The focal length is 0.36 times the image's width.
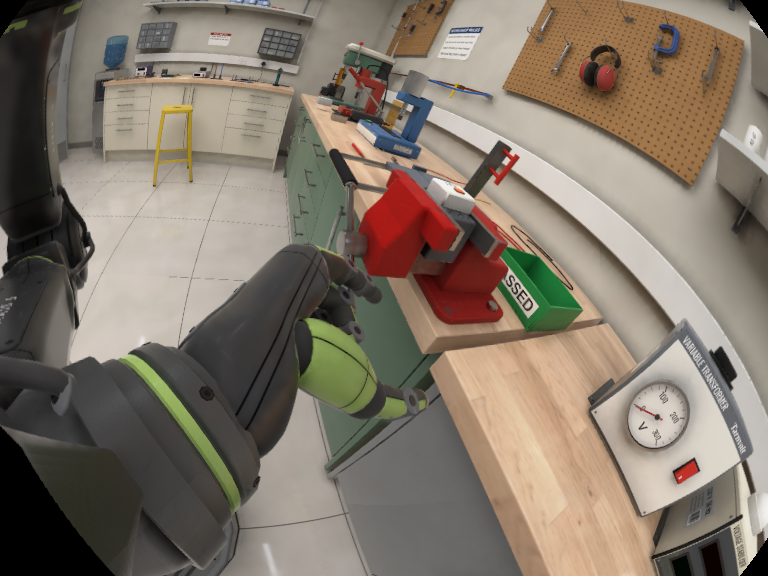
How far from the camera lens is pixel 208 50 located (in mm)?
1726

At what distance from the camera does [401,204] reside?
282mm

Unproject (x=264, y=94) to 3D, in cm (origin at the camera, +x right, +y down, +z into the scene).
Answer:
(-109.5, -177.3, 193.0)

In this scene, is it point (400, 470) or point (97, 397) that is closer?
point (97, 397)

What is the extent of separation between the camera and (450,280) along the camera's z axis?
13.83 inches

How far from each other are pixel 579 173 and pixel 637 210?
24.4 centimetres

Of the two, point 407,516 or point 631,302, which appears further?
point 631,302

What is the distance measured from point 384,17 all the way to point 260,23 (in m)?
1.374

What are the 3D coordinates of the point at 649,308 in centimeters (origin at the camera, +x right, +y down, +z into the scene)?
(73.5, 5.7, 51.1)

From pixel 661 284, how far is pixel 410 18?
271.4cm

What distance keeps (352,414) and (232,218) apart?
2033 millimetres

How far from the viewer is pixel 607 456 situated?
0.254 metres

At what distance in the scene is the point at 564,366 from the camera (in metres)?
0.375

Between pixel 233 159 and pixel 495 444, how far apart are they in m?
3.040

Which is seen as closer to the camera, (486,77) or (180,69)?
(486,77)

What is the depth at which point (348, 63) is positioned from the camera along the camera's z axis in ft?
5.375

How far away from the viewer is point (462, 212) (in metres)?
0.300

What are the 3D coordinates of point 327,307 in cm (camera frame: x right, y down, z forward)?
(-3.7, 1.3, 17.6)

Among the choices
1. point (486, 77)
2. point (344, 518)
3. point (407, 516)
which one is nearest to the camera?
point (407, 516)

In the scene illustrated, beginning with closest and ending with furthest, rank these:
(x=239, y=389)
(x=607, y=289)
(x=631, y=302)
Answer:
(x=239, y=389), (x=631, y=302), (x=607, y=289)

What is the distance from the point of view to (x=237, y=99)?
1864 mm

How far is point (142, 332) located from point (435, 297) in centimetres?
130.6

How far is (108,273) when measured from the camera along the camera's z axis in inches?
38.76
